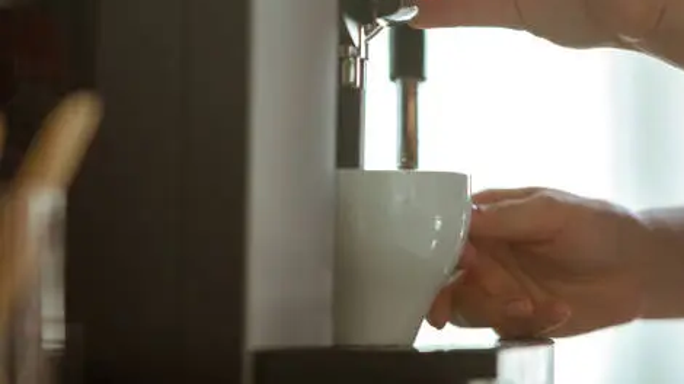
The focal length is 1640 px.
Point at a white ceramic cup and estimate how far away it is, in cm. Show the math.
Location: (395, 250)
Endpoints: (361, 345), (422, 172)
Apparent size = √((422 - 361)² + (345 - 172)²) = 183 px
Real size ≈ 8.0 cm
Depth = focal length · real size / apparent size = 1640 · 8.0 / 183 = 71.7 cm
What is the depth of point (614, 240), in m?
0.942
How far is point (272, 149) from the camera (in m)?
0.643
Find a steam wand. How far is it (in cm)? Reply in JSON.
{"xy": [408, 79], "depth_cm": 84.3}
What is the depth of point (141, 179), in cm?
63.4
